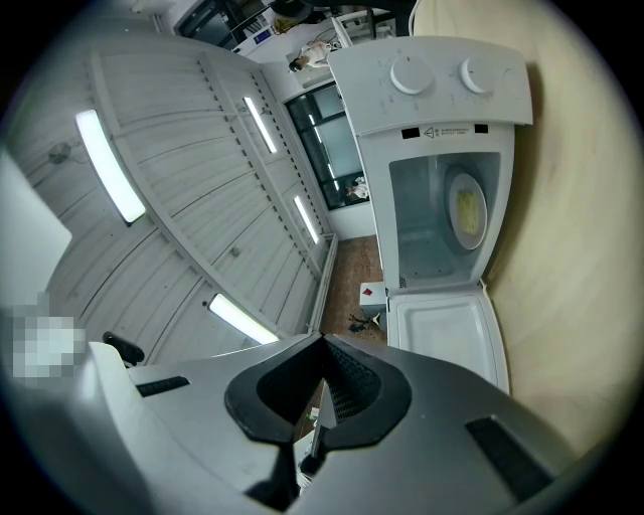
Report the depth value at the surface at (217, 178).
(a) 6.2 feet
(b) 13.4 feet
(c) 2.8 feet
a
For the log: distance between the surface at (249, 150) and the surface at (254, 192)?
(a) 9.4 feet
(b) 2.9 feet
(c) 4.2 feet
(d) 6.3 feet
b
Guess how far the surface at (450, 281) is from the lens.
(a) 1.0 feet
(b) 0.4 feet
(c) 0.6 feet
a
